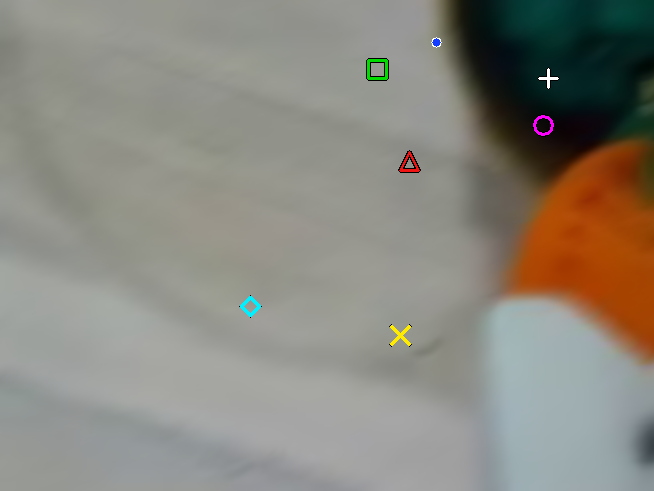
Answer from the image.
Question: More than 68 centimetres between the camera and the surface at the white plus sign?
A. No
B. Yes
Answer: A.

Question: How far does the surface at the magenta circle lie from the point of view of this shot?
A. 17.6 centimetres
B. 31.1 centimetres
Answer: B.

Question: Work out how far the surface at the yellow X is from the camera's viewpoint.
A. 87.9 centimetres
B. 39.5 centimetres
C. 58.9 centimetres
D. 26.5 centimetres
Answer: B.

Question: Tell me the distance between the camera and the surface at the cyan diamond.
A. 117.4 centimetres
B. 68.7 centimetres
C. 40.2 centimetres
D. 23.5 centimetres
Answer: C.

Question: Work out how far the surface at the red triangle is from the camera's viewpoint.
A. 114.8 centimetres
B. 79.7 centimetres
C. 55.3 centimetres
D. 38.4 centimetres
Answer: D.

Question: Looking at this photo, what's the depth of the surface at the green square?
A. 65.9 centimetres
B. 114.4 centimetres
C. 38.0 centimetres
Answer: C.

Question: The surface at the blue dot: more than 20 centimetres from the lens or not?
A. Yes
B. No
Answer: A.

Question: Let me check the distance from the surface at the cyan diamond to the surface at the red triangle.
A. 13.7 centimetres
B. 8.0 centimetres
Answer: B.

